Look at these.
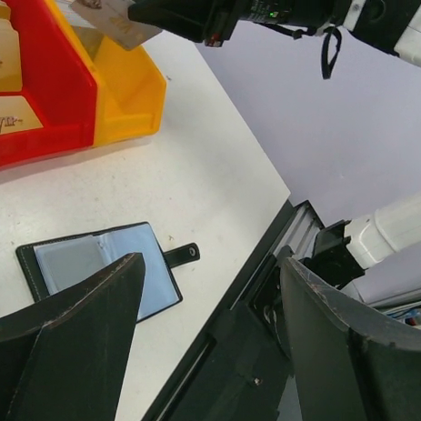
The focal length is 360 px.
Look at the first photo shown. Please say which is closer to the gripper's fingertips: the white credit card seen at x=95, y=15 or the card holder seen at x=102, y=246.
the card holder

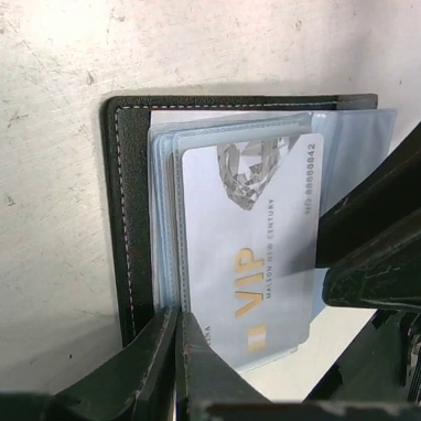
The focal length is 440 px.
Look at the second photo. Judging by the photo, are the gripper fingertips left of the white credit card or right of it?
left

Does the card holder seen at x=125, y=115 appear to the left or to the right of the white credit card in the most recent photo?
left

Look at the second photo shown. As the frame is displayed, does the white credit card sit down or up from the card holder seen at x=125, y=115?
down

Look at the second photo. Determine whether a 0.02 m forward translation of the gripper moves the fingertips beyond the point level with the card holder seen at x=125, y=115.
no

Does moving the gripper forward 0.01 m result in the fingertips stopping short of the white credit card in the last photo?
yes

